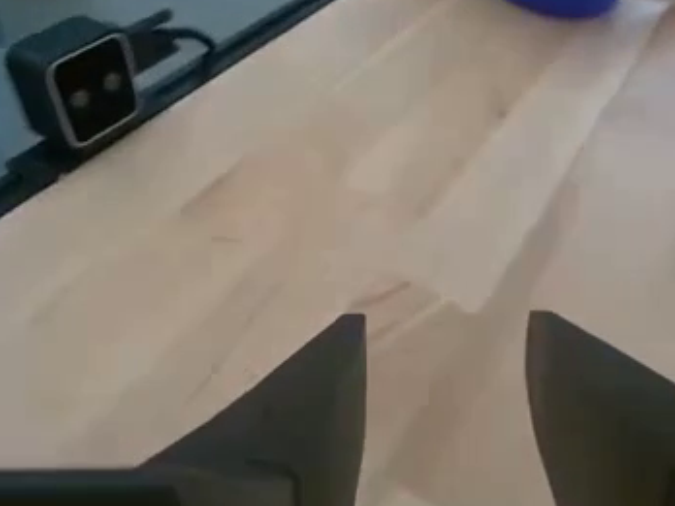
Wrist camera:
> how much farther is the spot at column 224, row 47 compared to the spot at column 336, row 446
12.1in
> how much farther is the spot at column 344, row 192 compared to the spot at column 6, row 411
3.1in
> Nearer to camera: the spot at column 674, row 225, or the spot at column 64, row 320?
The spot at column 64, row 320
> Need depth of the spot at column 121, row 233 from the camera.
11.1in
